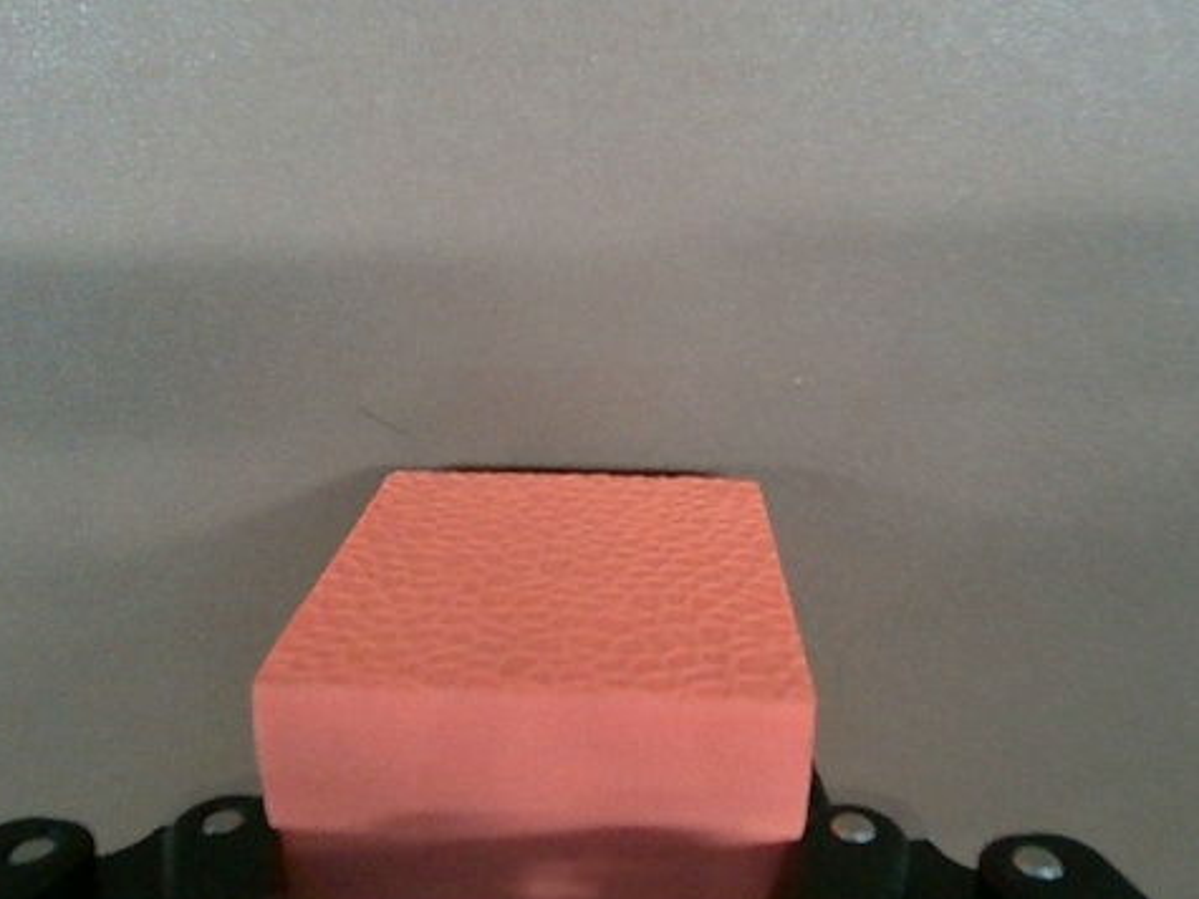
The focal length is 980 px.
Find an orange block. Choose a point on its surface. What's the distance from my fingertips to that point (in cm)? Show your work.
Where the fingertips would meet: at (564, 762), depth ≈ 16.4 cm
Orange block: at (543, 660), depth ≈ 10.8 cm
Forward = object depth - fingertip depth = 10.8 - 16.4 = -5.6 cm
Right of the fingertips ≈ 0.1 cm
Down from the fingertips ≈ -3.3 cm
Distance = sqrt(forward^2 + right^2 + down^2) = sqrt((-5.6)^2 + 0.1^2 + (-3.3)^2) = 6.5 cm
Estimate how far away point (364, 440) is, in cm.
16.5
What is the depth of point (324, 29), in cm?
14.8
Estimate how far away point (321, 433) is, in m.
0.165
